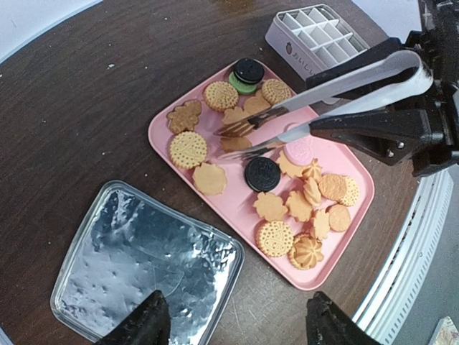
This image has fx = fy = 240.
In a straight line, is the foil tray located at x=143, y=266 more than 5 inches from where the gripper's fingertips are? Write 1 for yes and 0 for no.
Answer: 1
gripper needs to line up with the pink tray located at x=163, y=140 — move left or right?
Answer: left
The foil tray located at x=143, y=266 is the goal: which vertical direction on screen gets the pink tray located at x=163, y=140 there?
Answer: down
